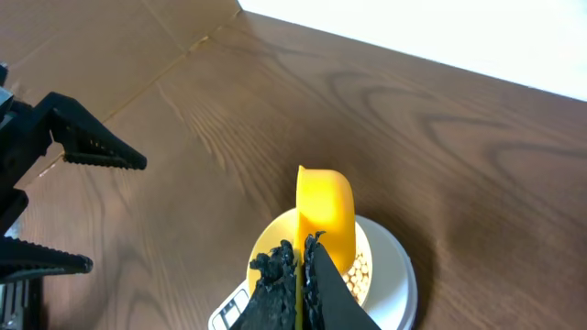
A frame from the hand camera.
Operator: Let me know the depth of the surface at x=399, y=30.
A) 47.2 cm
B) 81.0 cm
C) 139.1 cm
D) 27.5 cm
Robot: A)
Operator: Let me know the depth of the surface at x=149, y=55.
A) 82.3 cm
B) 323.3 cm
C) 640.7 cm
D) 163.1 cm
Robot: A)
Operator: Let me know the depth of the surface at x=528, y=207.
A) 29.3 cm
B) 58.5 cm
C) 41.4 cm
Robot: A)
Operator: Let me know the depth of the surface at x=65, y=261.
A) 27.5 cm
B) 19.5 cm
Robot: B)
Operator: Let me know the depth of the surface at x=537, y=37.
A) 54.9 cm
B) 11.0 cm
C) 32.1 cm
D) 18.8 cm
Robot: C)
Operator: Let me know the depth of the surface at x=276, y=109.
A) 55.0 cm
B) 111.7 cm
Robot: A)
